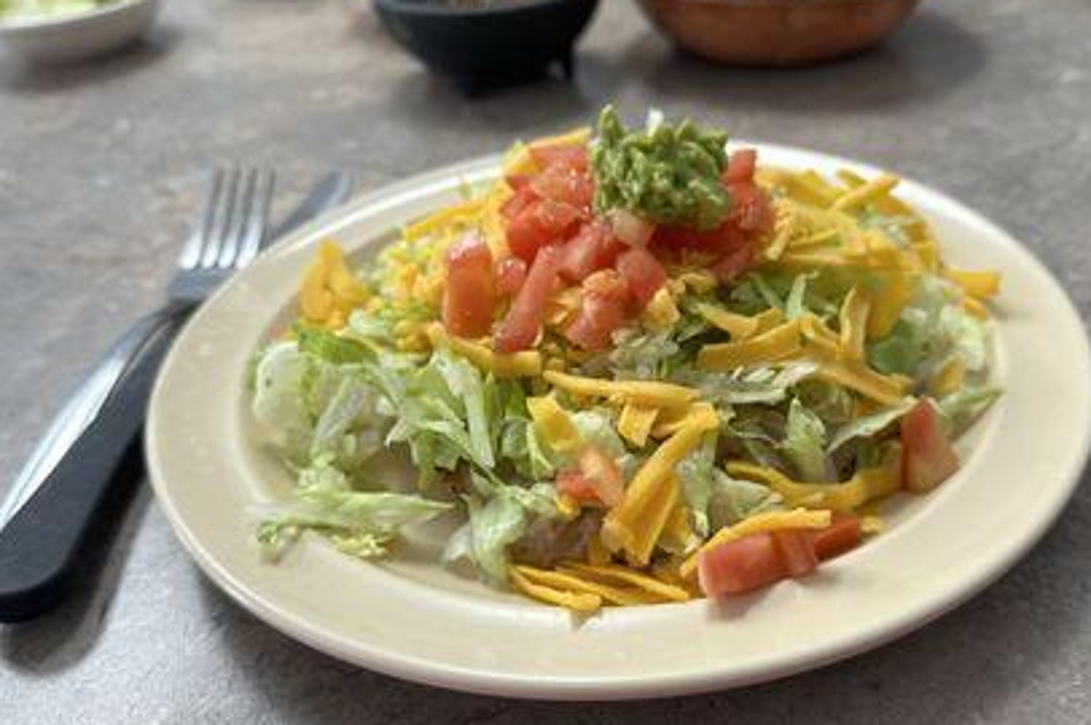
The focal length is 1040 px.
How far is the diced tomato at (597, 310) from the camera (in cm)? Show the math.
Endpoints: (617, 270), (586, 350)
Actual size: about 2.3 cm
Apparent size = sqrt((617 - 586)^2 + (350 - 270)^2) = 86 px
Depth = focal length * actual size / apparent size = 1040 * 2.3 / 86 = 27.8 cm
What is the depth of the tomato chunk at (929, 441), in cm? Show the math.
Endpoints: (924, 401), (927, 492)
Actual size: about 2.4 cm
Apparent size = sqrt((927 - 924)^2 + (492 - 401)^2) = 91 px
Depth = focal length * actual size / apparent size = 1040 * 2.4 / 91 = 27.4 cm
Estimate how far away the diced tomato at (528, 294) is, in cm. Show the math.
Endpoints: (558, 247), (503, 353)
Actual size: about 3.3 cm
Apparent size = sqrt((558 - 503)^2 + (353 - 247)^2) = 119 px
Depth = focal length * actual size / apparent size = 1040 * 3.3 / 119 = 28.8 cm
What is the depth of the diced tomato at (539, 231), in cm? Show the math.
Endpoints: (510, 251), (577, 210)
Actual size: about 2.2 cm
Apparent size = sqrt((577 - 510)^2 + (251 - 210)^2) = 79 px
Depth = focal length * actual size / apparent size = 1040 * 2.2 / 79 = 29.0 cm
